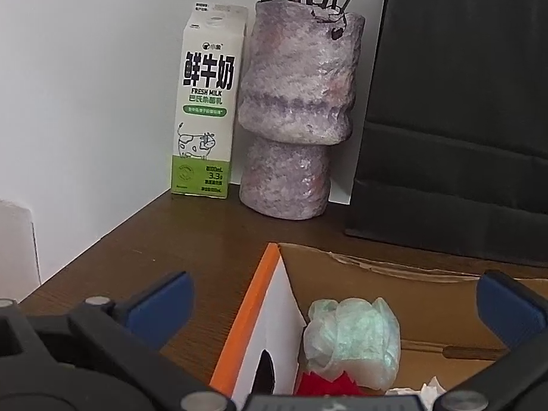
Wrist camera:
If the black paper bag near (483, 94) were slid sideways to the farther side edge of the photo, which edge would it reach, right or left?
left
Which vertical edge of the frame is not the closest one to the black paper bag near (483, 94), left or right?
left
